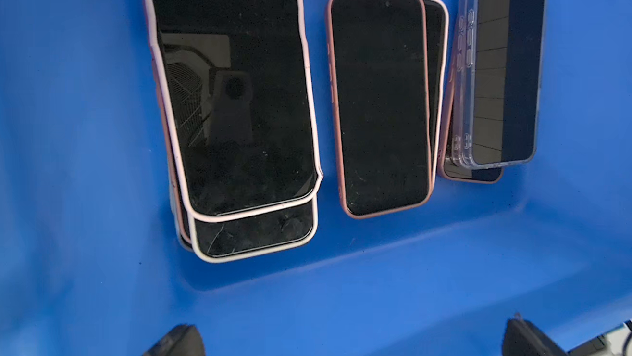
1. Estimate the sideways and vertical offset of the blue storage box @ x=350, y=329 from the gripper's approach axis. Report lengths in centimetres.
right by 0.8 centimetres / down by 10.3 centimetres
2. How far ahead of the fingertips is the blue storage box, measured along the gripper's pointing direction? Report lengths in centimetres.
7.6 centimetres
